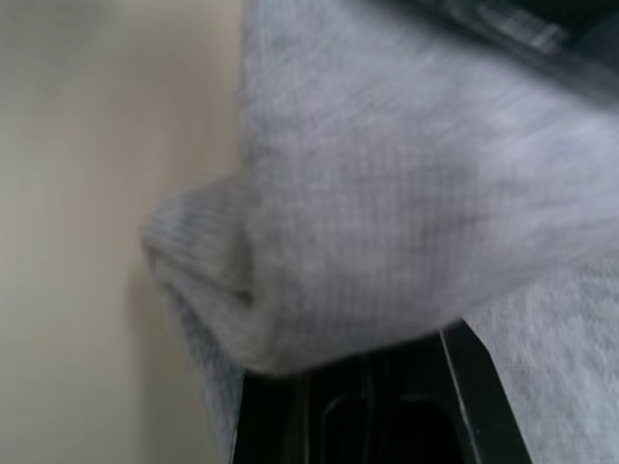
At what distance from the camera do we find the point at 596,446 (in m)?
0.087

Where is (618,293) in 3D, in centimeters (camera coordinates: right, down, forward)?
(6.2, 1.2, 9.9)

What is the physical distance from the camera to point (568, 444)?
0.087 meters

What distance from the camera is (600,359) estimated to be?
0.307ft

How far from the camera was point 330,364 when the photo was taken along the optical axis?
0.064 metres

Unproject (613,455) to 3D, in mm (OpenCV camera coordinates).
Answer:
(54, 40, 87)

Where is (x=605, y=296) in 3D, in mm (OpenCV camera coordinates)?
(59, 13, 98)

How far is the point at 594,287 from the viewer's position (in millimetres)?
99

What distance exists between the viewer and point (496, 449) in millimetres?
56

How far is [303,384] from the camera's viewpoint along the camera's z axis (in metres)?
0.061

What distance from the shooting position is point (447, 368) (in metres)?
0.062

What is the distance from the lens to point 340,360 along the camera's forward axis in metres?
0.065
